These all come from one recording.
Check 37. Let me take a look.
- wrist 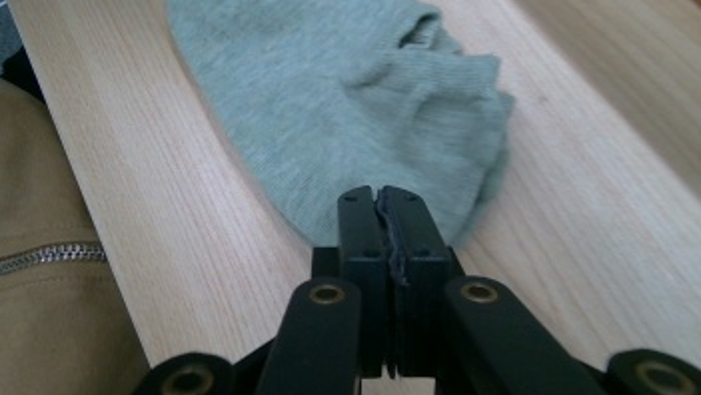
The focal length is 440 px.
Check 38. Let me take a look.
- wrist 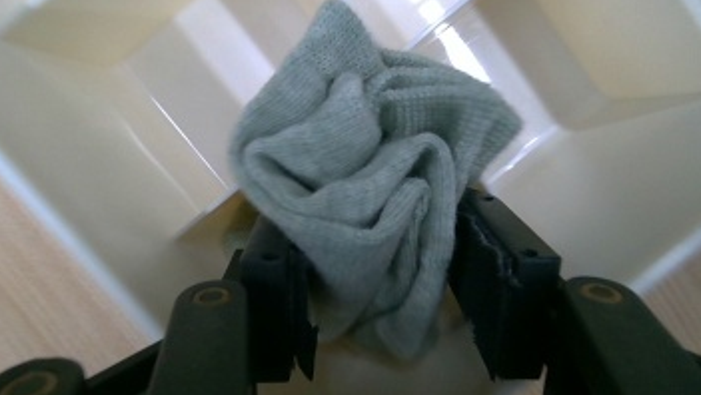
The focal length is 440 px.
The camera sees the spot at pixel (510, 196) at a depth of one hundred fifty-one millimetres.
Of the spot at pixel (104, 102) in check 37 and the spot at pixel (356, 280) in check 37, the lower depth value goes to the spot at pixel (356, 280) in check 37.
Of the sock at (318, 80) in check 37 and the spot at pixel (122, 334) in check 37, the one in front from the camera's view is the sock at (318, 80) in check 37.
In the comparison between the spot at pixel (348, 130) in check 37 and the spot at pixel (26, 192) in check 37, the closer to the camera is the spot at pixel (348, 130) in check 37.
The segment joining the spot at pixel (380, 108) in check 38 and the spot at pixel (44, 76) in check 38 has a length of seventy-nine millimetres.
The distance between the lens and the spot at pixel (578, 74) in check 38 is one hundred forty-seven millimetres.
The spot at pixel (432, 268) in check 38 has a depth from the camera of eighty-six millimetres.
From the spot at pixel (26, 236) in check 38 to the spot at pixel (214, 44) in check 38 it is ninety-two millimetres.
